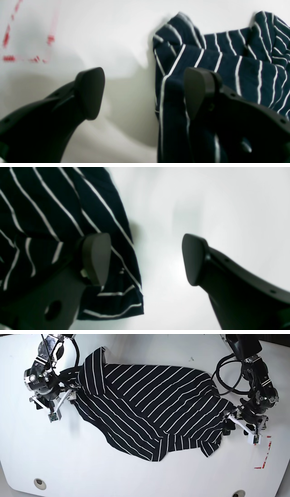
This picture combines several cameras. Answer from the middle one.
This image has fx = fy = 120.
- Looking at this photo, would you say pixel (208, 212) is nearer to the camera than the t-shirt near (45, 201)? True or false?
= False.
- How far off is the table near (203, 201) from whoever took this picture? Use cm. Digits only.
= 17.9
- How far is the t-shirt near (45, 201) from pixel (200, 300)? Use cm. Digits only.
= 24.6
- Depth-wise, which is further back, pixel (125, 238) or pixel (269, 222)?
= pixel (269, 222)
